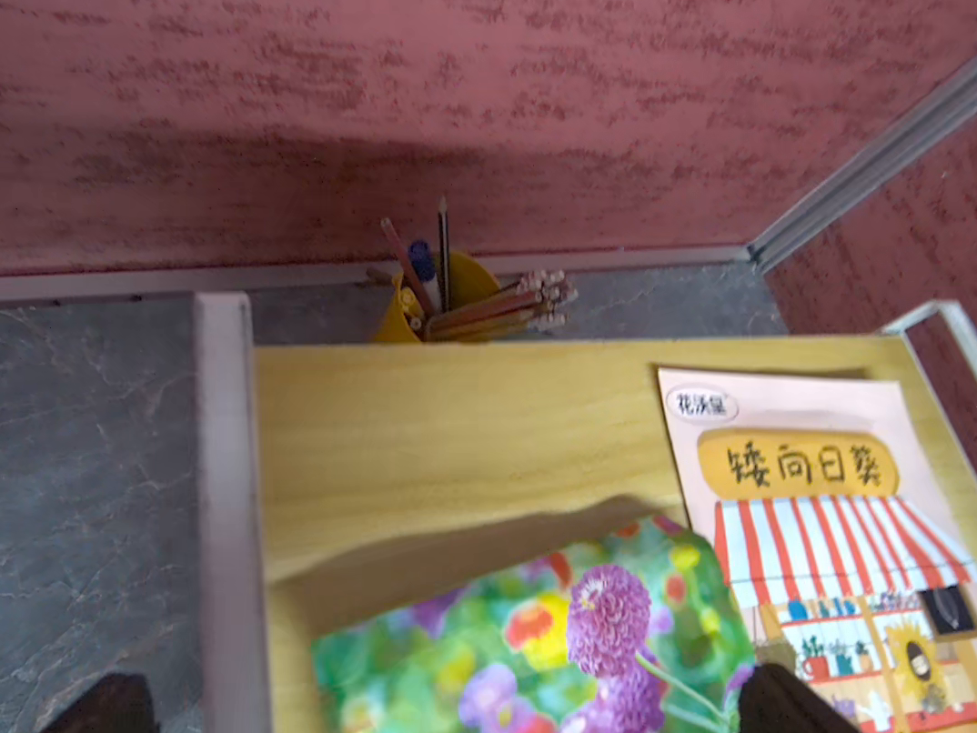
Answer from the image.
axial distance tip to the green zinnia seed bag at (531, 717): 31 millimetres.
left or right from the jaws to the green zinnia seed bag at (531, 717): Right.
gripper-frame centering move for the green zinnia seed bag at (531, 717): 21 millimetres right, 50 millimetres down.
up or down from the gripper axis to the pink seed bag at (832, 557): Down.
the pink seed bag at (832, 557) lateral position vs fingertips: 127 millimetres right.
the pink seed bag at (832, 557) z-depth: 199 millimetres.
